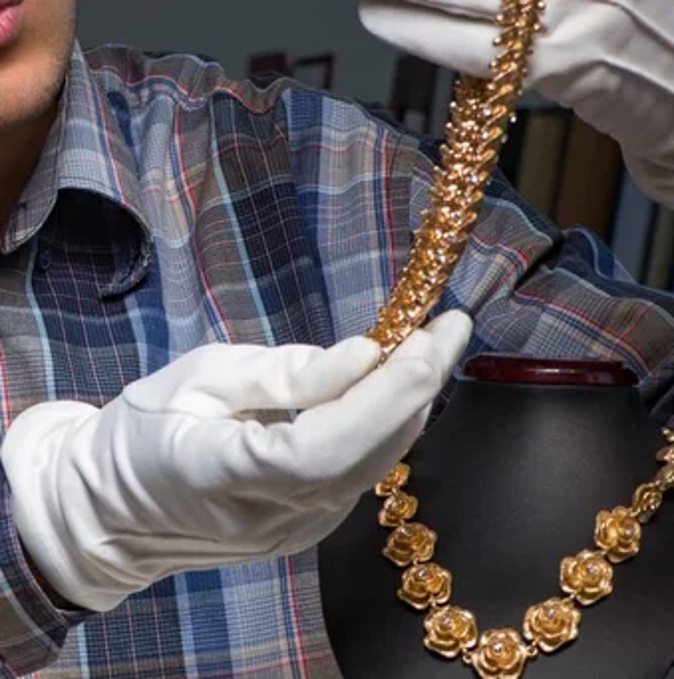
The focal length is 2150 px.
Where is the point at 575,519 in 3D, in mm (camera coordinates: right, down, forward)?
(148, 112, 1344)

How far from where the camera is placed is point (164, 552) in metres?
1.23

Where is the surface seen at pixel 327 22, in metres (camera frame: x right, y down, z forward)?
(-0.01, -0.42, 2.84)

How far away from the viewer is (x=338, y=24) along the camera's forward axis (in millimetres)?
2838

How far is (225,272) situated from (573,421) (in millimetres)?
436

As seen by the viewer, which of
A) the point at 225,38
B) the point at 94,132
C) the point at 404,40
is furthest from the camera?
the point at 225,38

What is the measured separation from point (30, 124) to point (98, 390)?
0.21m

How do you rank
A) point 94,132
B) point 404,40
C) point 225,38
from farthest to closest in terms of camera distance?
point 225,38 > point 94,132 > point 404,40

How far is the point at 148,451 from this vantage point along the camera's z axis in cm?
115

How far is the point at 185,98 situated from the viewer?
1.85m

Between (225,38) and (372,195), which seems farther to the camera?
(225,38)

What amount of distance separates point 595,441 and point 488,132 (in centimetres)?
25

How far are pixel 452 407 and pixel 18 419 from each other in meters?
0.28

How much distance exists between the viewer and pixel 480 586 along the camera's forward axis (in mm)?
1330

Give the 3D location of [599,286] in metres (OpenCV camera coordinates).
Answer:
(0.20, -0.04, 1.66)

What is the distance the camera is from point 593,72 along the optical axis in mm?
1228

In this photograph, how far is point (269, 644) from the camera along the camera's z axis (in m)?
1.60

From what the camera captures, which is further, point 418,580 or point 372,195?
point 372,195

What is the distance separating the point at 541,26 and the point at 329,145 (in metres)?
0.60

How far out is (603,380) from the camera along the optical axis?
4.45ft

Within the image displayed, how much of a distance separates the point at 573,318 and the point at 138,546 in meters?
0.52

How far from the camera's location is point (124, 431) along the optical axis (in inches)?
46.3

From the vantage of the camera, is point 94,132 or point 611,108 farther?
point 94,132
